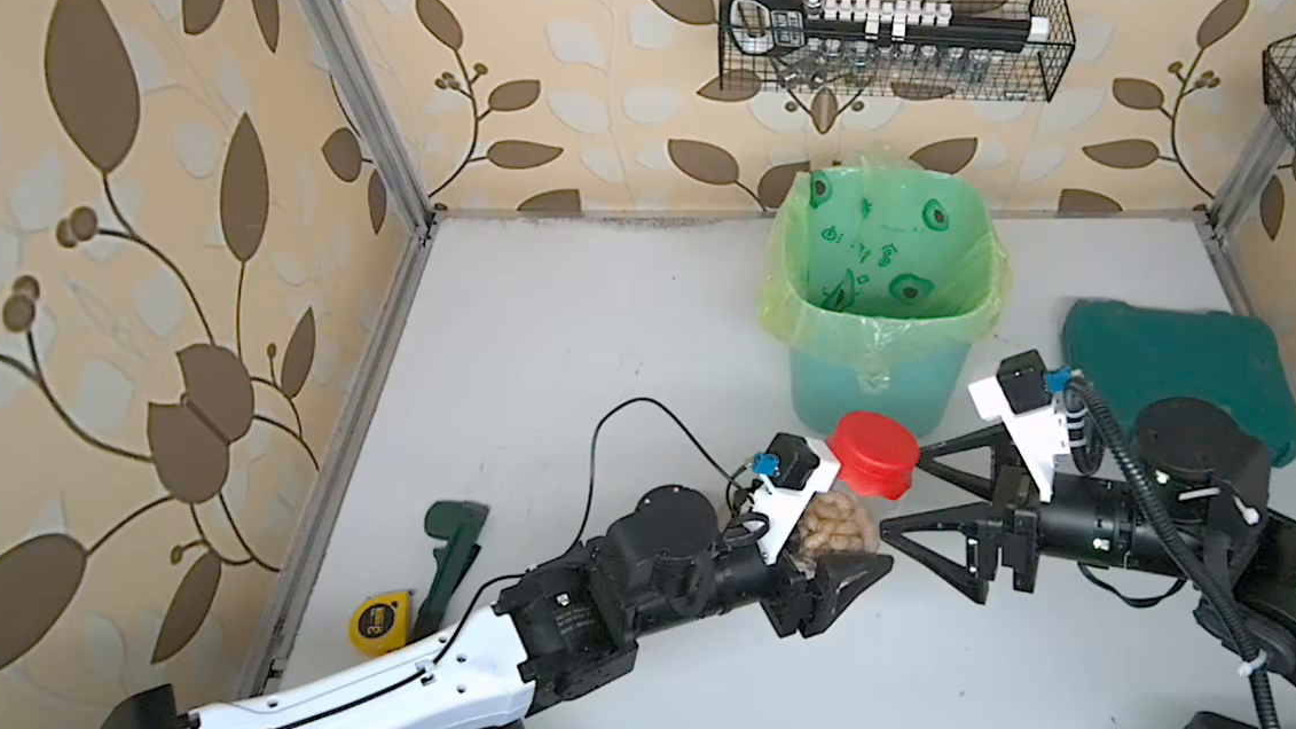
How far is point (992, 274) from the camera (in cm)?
81.9
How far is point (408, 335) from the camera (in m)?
1.108
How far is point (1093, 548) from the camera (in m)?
0.540
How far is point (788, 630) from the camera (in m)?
0.626
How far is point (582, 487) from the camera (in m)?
0.641
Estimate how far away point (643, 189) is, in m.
1.224
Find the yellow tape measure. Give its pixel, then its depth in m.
(379, 621), 0.842 m
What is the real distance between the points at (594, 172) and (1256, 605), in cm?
96.6
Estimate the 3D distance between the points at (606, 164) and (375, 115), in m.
0.304
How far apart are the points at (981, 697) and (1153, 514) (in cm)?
47.3
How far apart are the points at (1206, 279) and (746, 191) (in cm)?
65.2
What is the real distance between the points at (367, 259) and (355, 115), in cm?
19.0
